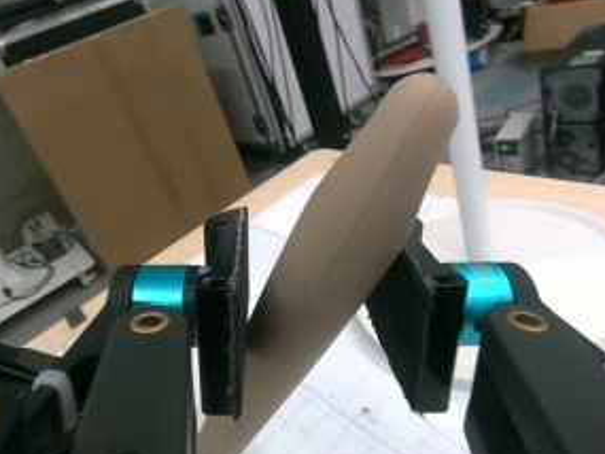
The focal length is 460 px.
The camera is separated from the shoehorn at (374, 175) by 8cm.
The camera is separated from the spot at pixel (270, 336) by 9cm.
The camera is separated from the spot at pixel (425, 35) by 288cm.
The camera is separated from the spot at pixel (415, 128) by 8cm.
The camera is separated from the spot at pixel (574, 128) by 154cm.
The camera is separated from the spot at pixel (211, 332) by 8cm.
